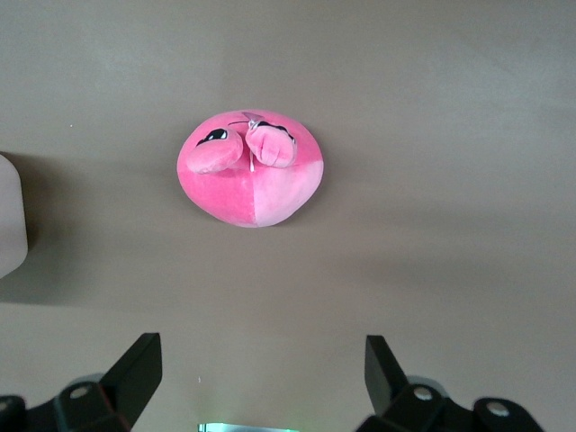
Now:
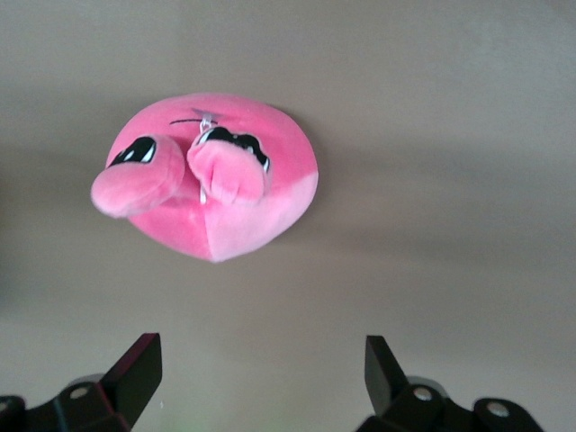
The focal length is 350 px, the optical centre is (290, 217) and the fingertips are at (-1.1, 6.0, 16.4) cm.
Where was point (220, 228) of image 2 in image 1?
[262, 191]
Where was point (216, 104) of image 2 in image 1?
[256, 112]
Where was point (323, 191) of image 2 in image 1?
[326, 182]
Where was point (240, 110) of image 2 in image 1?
[271, 116]
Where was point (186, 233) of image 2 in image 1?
[238, 196]
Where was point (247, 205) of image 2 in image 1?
[280, 173]
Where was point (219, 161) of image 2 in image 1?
[267, 136]
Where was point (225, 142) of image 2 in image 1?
[269, 126]
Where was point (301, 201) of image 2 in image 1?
[313, 179]
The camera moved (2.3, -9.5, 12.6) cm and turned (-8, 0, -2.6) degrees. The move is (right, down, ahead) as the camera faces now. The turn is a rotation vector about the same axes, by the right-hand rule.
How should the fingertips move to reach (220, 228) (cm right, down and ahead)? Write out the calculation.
Match in image 1: (262, 191)
Lens distortion: small
Without the rotation = (262, 191) rotated by (8, 0, 2.6) degrees = (264, 140)
Disparity in y = 140 - 228 = -88 px
Pixels from centre = 140 - 217 = -77 px
Depth = (focal length * move down - pixels from centre * move ahead) / disparity = (350 * (-9.5) - (-77) * 12.6) / (-88) = (-3325 - (-970.2)) / (-88) = -2354.8 / (-88) = 26.8 cm
Right of the camera = (x - centre x) * depth / focal length = (220 - 290) * 26.8 / 350 = -5.4 cm
Down from the camera = (y - centre y) * depth / focal length = (228 - 217) * 26.8 / 350 = 0.8 cm
Offset = (right, down, depth) - fingertips = (-5.4, 0.8, 26.8) - (-1.1, 6.0, 16.4) = (-4.3, -5.2, 10.4) cm
Would closing now pinch that exact spot? no
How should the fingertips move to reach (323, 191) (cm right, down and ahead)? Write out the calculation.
Match in image 1: (326, 182)
Lens distortion: small
Without the rotation = (326, 182) rotated by (8, 0, 2.6) degrees = (330, 133)
Disparity in y = 133 - 191 = -58 px
Pixels from centre = 133 - 217 = -84 px
Depth = (focal length * move down - pixels from centre * move ahead) / disparity = (350 * (-9.5) - (-84) * 12.6) / (-58) = (-3325 - (-1058.4)) / (-58) = -2266.6 / (-58) = 39.1 cm
Right of the camera = (x - centre x) * depth / focal length = (323 - 290) * 39.1 / 350 = 3.7 cm
Down from the camera = (y - centre y) * depth / focal length = (191 - 217) * 39.1 / 350 = -2.9 cm
Offset = (right, down, depth) - fingertips = (3.7, -2.9, 39.1) - (-1.1, 6.0, 16.4) = (4.8, -8.9, 22.7) cm
Would closing now pinch that exact spot? no
